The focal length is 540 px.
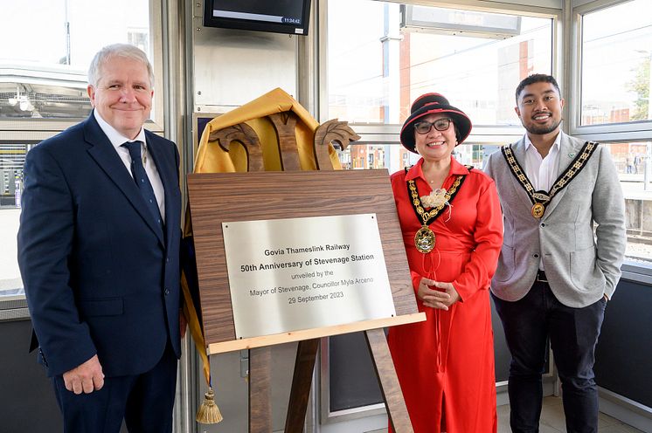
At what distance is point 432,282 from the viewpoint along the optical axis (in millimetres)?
1908

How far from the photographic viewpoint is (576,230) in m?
2.21

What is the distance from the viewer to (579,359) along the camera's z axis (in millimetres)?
2217

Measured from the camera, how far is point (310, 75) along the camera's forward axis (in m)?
2.59

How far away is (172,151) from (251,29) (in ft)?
2.68

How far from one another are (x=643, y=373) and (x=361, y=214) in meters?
1.96

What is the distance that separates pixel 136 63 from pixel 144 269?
2.00 feet

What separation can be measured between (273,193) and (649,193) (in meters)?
2.22

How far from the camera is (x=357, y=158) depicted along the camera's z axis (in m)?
2.83

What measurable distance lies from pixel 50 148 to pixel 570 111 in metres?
2.81

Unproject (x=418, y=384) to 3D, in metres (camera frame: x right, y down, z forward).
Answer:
(0.34, 0.63, 2.00)

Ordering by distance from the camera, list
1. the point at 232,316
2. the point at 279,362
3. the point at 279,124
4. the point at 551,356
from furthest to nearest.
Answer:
the point at 551,356
the point at 279,362
the point at 279,124
the point at 232,316

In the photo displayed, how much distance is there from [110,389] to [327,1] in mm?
1966

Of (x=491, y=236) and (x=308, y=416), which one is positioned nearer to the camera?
(x=491, y=236)

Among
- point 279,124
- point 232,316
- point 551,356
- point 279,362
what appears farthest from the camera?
point 551,356

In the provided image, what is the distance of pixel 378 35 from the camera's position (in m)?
2.79

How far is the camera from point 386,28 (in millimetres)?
2799

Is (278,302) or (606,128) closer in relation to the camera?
(278,302)

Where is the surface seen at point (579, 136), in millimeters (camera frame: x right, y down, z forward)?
(1478, -465, 3129)

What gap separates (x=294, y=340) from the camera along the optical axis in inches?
62.0

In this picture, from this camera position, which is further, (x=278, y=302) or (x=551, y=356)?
(x=551, y=356)

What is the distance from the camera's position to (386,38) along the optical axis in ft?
9.21

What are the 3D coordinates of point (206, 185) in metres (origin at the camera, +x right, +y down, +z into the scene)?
(-0.36, -0.09, 1.60)
